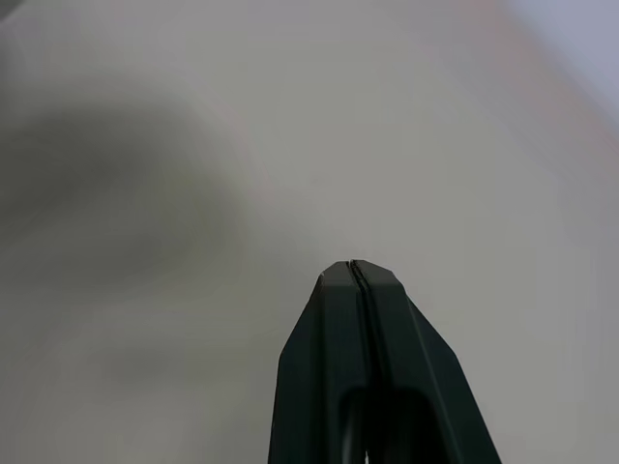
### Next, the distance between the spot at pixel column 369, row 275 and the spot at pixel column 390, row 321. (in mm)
15 millimetres

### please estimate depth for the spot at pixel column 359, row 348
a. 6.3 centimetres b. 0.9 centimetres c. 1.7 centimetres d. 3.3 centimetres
a

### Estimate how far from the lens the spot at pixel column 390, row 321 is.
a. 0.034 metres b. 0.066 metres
b

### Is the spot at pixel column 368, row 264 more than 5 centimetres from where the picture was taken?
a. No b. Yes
b

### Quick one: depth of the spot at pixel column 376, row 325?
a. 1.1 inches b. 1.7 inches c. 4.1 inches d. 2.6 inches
d

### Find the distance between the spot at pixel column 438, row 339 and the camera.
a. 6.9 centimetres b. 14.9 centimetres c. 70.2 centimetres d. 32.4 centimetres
a

